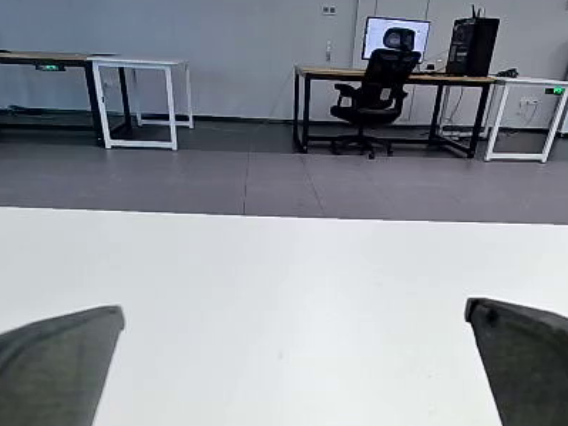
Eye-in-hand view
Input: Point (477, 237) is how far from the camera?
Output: 16.5 inches
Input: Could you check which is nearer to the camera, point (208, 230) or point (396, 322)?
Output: Point (396, 322)
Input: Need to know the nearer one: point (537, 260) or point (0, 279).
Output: Point (0, 279)
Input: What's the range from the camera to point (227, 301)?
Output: 11.4 inches
